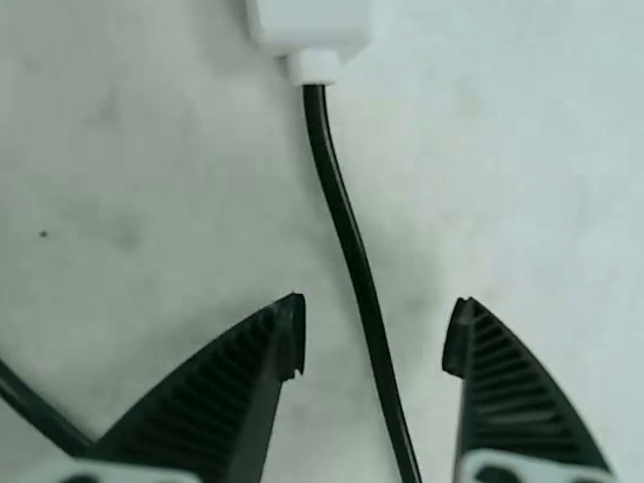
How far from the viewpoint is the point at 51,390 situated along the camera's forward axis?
126 mm

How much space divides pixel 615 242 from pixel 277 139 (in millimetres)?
90

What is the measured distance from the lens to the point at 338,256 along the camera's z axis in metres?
0.13

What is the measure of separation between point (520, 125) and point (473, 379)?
2.68 inches

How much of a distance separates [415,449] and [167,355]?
0.07 meters

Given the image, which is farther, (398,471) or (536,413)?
(398,471)

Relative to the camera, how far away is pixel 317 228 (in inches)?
5.07

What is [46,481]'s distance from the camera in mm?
73

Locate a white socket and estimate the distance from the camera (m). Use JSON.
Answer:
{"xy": [308, 11], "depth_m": 0.112}

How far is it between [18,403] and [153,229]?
0.05m

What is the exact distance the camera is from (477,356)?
0.10m

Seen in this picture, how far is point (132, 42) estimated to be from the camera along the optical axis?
0.413 feet

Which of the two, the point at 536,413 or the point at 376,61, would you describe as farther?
the point at 376,61

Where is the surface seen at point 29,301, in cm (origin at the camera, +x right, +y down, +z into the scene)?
(-6.8, 1.4, 12.5)

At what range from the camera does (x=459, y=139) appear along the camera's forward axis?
130 mm

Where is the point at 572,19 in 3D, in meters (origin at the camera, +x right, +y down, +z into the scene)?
(0.063, -0.056, 0.131)

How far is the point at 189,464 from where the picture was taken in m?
0.08
